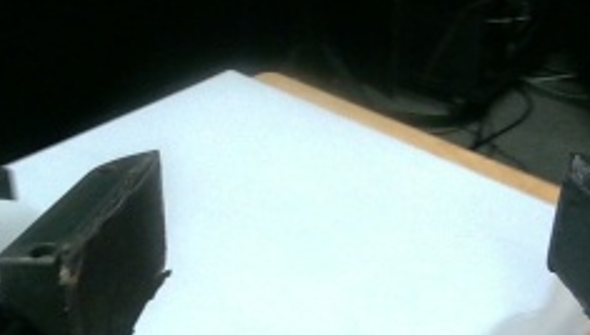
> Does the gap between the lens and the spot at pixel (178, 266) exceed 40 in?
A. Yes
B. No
B
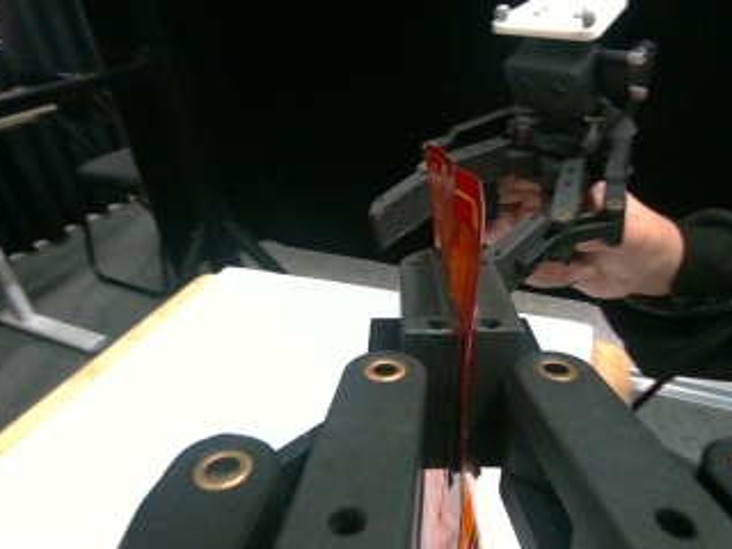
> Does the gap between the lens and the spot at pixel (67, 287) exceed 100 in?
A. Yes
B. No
B
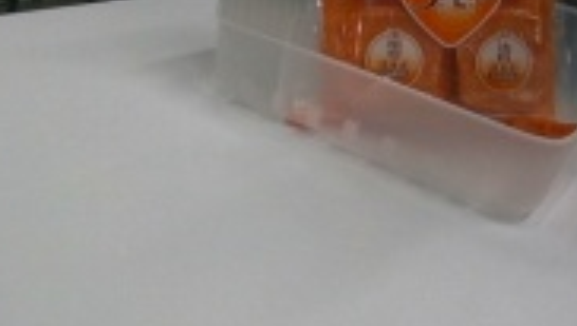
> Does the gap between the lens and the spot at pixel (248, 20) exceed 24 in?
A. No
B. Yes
A
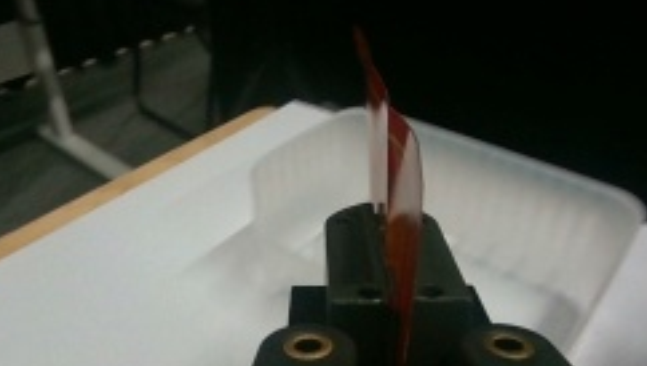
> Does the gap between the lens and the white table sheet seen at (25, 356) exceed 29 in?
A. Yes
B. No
B
